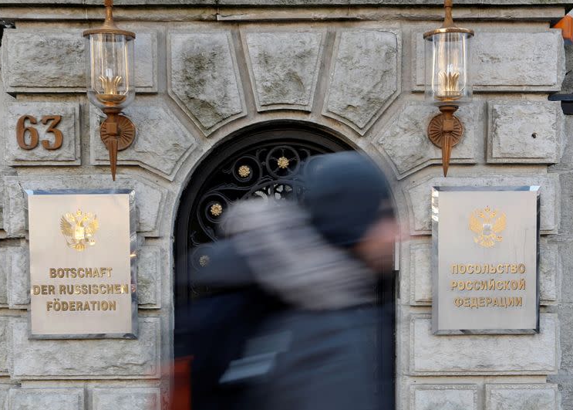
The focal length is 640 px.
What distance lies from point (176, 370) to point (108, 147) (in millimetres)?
1597

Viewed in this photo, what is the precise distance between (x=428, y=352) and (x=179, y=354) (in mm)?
1692

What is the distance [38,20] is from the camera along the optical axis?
417 centimetres

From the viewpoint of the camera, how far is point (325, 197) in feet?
13.1

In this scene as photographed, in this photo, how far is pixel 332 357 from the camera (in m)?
3.99

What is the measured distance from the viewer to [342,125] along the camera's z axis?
4234 mm

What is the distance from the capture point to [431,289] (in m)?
4.20

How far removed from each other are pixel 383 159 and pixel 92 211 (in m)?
1.92

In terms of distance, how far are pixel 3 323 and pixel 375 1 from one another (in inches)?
128

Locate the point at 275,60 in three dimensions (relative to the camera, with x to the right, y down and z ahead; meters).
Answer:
(-0.07, -0.94, 4.17)

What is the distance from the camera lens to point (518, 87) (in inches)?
166

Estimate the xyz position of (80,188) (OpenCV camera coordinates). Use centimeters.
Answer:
(-135, -11, 419)

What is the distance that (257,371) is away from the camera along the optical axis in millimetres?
4385

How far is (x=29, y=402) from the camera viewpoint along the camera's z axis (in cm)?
417

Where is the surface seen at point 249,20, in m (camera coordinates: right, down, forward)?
(-0.24, -1.20, 4.18)

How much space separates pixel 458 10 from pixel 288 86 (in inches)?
48.4

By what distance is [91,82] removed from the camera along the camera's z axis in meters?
3.83

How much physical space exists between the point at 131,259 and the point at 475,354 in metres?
2.33
